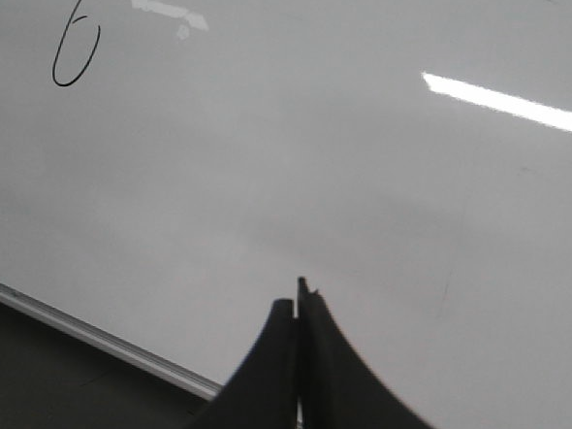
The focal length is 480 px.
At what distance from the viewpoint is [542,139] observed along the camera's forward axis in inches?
11.76

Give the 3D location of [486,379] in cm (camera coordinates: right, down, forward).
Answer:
(13.6, 11.2, 32.8)

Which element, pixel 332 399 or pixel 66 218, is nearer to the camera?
pixel 332 399

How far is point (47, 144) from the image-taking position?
1.388ft

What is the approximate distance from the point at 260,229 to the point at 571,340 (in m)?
0.223

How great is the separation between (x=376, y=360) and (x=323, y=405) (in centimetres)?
30.0

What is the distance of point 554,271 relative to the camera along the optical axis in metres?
0.307

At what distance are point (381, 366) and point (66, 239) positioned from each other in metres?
0.292

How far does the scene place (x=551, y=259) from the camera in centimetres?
30.6

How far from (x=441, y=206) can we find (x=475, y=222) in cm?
2.4

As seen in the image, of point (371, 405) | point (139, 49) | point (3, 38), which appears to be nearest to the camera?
point (371, 405)

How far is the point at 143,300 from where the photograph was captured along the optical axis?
41.7 centimetres

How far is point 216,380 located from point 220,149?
0.193 metres

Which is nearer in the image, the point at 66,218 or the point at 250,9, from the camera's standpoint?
the point at 250,9

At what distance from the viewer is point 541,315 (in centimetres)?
31.2

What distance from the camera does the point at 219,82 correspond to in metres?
0.363

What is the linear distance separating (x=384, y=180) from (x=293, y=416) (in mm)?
276

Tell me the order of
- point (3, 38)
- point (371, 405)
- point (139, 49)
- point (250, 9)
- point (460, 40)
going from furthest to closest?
point (3, 38)
point (139, 49)
point (250, 9)
point (460, 40)
point (371, 405)

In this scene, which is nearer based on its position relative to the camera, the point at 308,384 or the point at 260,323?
the point at 308,384

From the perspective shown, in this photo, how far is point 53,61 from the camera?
407 millimetres

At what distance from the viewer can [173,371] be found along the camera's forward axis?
41.8 centimetres

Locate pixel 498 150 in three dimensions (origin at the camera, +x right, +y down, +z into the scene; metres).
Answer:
(0.137, -0.041, 0.308)

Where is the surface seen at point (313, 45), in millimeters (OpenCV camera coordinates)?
(20, -120, 335)
